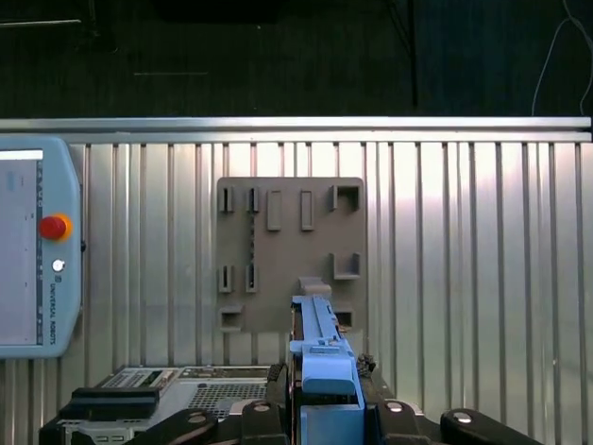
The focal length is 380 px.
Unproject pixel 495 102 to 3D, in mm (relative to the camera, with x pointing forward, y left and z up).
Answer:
(1381, -737, 445)

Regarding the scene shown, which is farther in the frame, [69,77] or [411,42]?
[69,77]

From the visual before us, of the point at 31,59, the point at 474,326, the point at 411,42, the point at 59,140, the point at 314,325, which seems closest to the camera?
the point at 314,325

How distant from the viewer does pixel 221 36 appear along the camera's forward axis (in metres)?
1.35

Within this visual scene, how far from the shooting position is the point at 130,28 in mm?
1347

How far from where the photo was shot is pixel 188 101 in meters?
1.35

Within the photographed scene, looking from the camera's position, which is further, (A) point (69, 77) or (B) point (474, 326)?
(A) point (69, 77)

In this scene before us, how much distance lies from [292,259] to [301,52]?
107.0 centimetres

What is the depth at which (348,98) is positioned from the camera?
4.456 feet

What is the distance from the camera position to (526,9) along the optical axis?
4.594ft

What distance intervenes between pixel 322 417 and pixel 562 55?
1.76 m

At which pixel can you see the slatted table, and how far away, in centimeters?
(467, 279), 53.8 centimeters

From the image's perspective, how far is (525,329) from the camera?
538 mm

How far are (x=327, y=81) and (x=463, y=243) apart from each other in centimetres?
98.9

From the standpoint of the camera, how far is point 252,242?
1.692 ft

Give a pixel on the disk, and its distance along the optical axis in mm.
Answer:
(322, 359), 135 mm

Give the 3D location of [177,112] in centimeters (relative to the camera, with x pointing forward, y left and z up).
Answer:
(134.8, 43.0, 39.4)

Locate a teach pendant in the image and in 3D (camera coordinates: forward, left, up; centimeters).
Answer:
[33, 249], at (49.1, 34.9, -3.6)

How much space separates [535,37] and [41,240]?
1.70m

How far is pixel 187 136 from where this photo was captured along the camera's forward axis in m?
0.54
